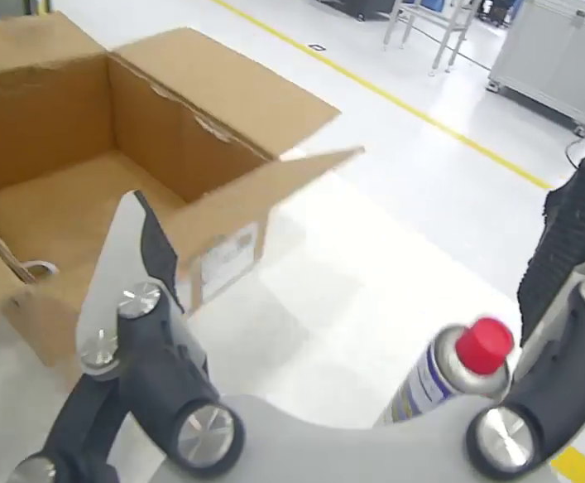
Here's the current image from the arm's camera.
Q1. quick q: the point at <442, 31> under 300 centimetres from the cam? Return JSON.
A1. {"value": false}

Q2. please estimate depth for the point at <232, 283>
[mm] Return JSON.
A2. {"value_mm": 513}

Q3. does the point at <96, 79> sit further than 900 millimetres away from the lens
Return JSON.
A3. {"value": false}

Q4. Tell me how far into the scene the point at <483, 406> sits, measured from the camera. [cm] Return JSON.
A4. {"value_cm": 6.2}

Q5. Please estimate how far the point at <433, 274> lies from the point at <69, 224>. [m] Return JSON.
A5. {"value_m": 0.472}

